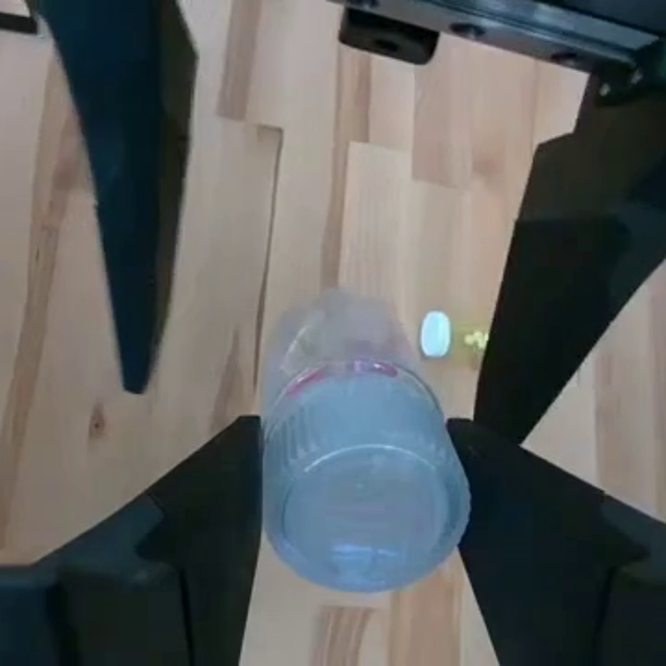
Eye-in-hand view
Q1. Camera distance of the bottle at <356, 461>? (Unit: mm) Return JSON.
A1. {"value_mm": 89}

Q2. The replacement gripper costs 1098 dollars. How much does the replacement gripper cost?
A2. It costs 1098 dollars.

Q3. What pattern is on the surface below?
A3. Woodgrain

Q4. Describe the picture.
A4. A black gripper holds a translucent, round plastic container above a wooden surface, where a small object with a white cap is lying.

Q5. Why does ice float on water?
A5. Ice floats because it is less dense than liquid water.

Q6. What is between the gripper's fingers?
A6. A translucent plastic container

Q7. teleop check: sideways distance from claw to the bottle at <356, 461>? (Unit: mm) Return JSON. Positive means right.
A7. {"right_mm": -2}

